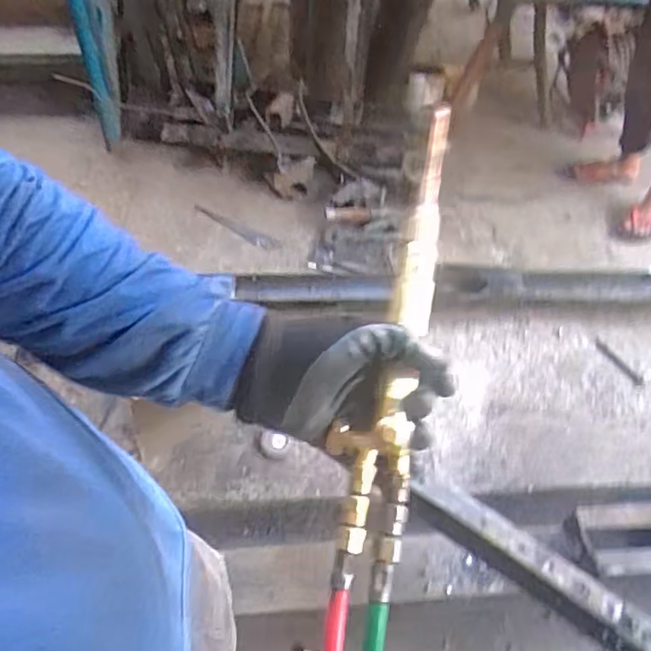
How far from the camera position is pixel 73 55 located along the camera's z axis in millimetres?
2084

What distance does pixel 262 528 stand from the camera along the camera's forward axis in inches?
56.70

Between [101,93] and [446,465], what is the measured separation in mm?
1629

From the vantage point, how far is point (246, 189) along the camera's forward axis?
80.95 inches

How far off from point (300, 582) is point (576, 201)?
1.733 meters

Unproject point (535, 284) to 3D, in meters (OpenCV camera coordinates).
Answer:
(0.616, -0.121, 1.741)

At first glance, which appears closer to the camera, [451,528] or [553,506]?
[451,528]

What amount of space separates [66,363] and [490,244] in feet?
5.771

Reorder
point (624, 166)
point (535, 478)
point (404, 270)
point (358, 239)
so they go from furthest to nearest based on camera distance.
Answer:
1. point (624, 166)
2. point (358, 239)
3. point (535, 478)
4. point (404, 270)

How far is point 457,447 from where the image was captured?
1.474 m

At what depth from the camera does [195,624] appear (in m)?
0.578

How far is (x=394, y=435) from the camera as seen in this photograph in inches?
15.50

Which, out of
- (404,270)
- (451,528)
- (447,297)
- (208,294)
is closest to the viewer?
(208,294)

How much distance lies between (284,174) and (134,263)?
5.587 feet

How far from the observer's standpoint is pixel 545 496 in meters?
1.488

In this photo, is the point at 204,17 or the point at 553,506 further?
the point at 204,17

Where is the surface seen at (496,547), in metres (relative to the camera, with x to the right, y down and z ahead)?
(0.293, 0.382, 1.022)

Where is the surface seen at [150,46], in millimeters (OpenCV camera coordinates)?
(-656, -1046, 2226)

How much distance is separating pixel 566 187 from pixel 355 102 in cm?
91.3

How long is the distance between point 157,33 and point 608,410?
1.993 m

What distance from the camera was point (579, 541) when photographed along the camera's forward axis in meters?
1.246

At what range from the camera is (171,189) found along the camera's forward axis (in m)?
2.111

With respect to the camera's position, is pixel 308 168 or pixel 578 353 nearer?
pixel 578 353
